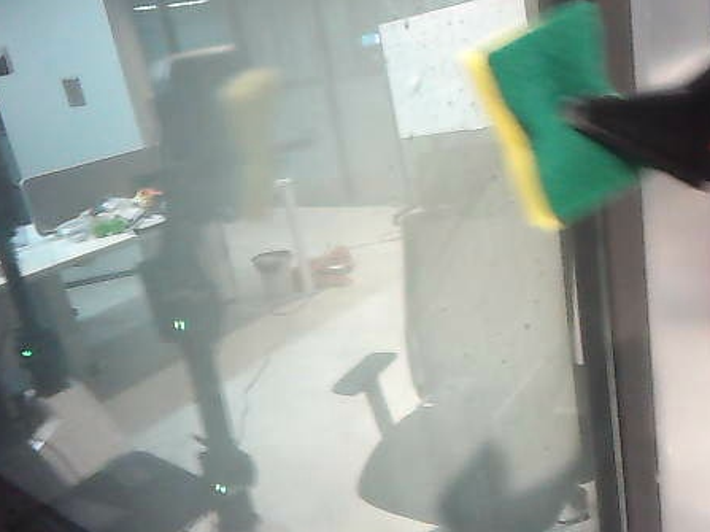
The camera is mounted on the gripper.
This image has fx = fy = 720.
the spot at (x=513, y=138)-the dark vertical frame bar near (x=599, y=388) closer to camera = the spot at (x=513, y=138)
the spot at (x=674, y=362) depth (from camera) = 80.9 cm
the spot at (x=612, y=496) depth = 85.6 cm
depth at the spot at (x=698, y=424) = 88.5 cm
